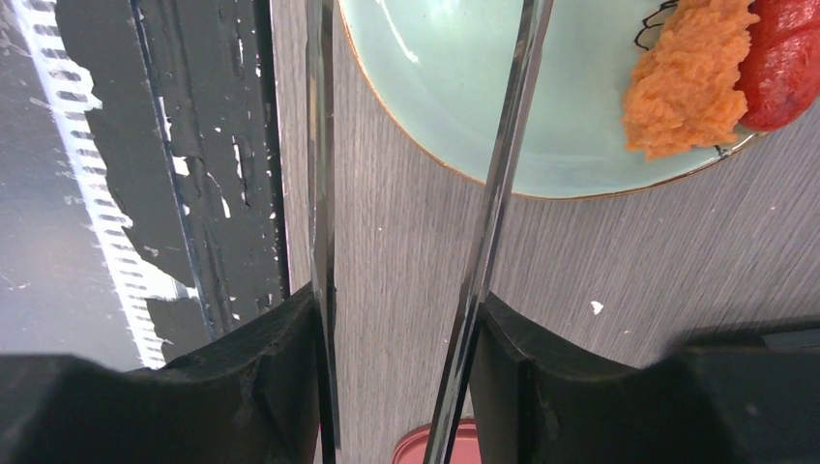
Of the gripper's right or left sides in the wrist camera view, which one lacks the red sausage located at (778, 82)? left
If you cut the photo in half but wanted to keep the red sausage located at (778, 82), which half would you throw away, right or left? left
